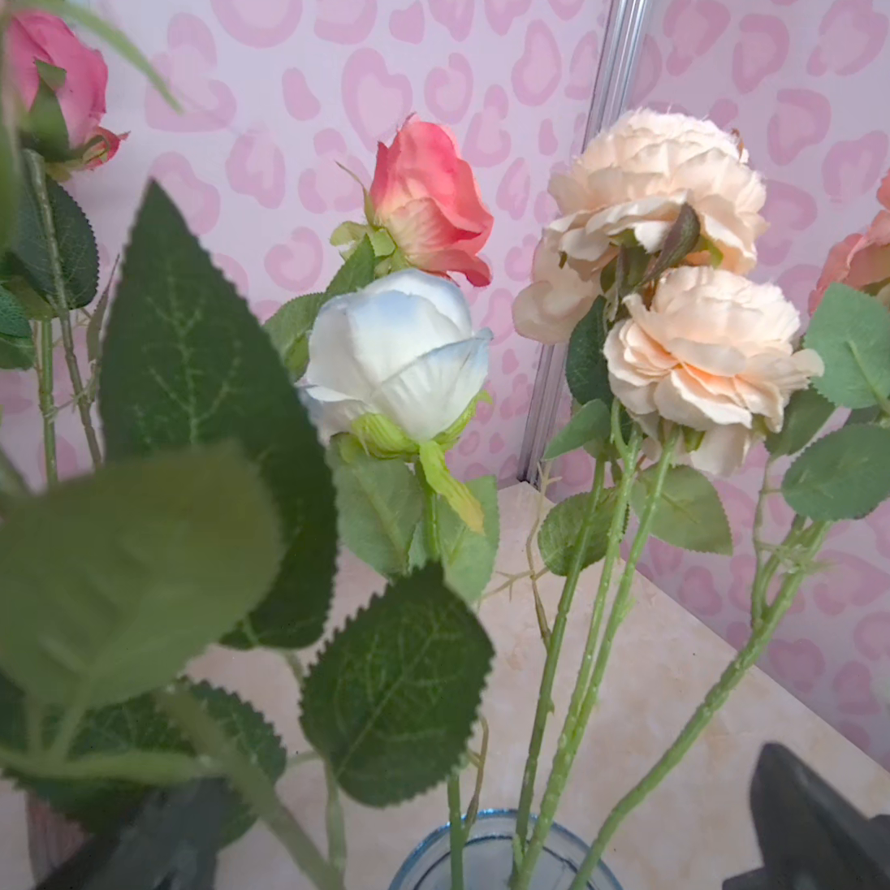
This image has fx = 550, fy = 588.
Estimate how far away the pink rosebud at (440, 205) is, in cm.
26.1
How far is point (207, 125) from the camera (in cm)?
44.6
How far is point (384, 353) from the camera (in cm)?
18.2
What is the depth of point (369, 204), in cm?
26.8
